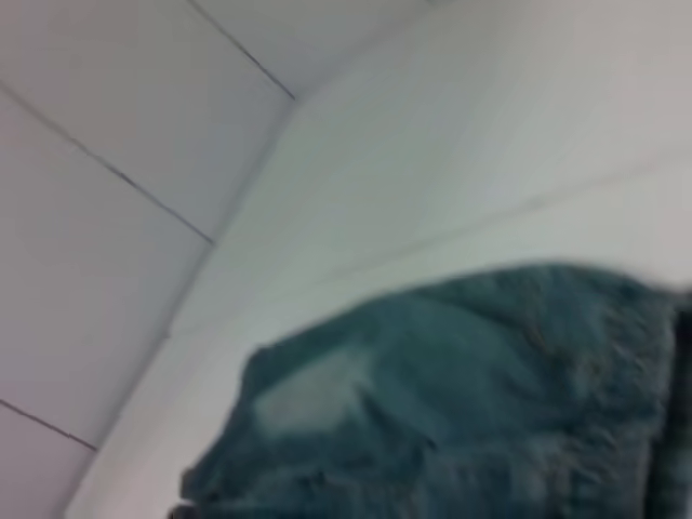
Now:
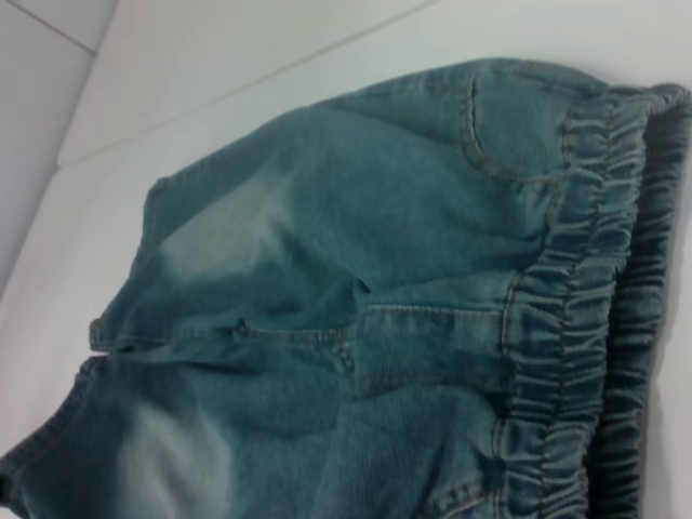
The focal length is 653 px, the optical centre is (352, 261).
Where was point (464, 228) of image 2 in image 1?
[522, 397]
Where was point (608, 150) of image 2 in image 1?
[644, 339]
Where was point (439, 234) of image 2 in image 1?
[501, 401]
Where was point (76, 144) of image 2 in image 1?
[186, 315]
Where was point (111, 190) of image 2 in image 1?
[213, 356]
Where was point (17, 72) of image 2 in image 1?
[149, 253]
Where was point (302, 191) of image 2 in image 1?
[384, 360]
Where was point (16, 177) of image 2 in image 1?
[131, 340]
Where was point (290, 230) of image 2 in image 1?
[370, 395]
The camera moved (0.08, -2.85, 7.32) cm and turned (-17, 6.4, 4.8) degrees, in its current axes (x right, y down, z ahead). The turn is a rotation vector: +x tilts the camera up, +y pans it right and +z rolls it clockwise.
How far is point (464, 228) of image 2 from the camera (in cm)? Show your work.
In image 1: (522, 397)
Lens distortion: small
Corrected for the turn = (522, 397) rotated by (17, -6.4, -4.8) degrees = (446, 189)
Parallax in y = 189 - 228 = -39 px
Pixels from centre = 189 - 261 = -72 px
Depth = (focal length × move down - pixels from centre × move ahead) / parallax = (653 × (-2.85) - (-72) × 7.32) / (-39) = (-1861.05 - (-527.04)) / (-39) = -1334.01 / (-39) = 34.2 cm
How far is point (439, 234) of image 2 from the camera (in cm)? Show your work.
In image 1: (501, 401)
Lens distortion: small
Corrected for the turn = (501, 401) rotated by (17, -6.4, -4.8) degrees = (426, 195)
Parallax in y = 195 - 234 = -39 px
Pixels from centre = 195 - 261 = -66 px
Depth = (focal length × move down - pixels from centre × move ahead) / parallax = (653 × (-2.85) - (-66) × 7.32) / (-39) = (-1861.05 - (-483.12)) / (-39) = -1377.93 / (-39) = 35.3 cm
